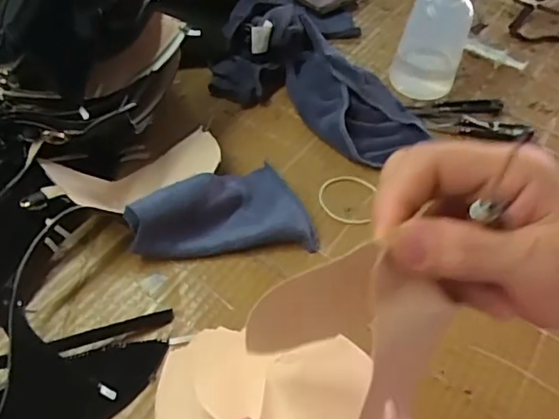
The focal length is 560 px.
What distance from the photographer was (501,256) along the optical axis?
0.210m

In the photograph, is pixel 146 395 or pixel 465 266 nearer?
pixel 465 266

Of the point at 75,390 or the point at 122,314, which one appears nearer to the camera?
the point at 75,390

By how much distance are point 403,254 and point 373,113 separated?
366 millimetres

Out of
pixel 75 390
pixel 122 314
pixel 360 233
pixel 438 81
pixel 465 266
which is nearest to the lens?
pixel 465 266

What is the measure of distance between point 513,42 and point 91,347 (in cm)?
57.5

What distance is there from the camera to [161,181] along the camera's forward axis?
1.579 feet

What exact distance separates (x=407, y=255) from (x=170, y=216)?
0.824ft

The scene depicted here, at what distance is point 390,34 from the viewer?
2.211ft

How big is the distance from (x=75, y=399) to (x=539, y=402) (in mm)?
302

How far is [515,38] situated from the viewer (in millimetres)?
681

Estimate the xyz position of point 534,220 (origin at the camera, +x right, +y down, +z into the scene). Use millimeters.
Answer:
(98, 4, 222)

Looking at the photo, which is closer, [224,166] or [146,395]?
[146,395]

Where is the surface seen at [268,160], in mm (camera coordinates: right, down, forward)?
(-10, -45, 516)

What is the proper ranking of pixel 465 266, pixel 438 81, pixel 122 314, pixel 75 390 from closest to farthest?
1. pixel 465 266
2. pixel 75 390
3. pixel 122 314
4. pixel 438 81

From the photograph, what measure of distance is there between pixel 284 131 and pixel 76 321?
0.864 ft

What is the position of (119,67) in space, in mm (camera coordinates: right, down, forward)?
(-134, -118, 462)

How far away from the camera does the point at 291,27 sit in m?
0.562

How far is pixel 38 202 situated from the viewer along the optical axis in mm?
401

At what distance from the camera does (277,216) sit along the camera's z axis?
0.462 metres

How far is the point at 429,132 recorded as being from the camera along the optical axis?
0.566 metres

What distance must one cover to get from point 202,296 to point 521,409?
0.749 feet

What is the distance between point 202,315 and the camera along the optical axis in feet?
1.332
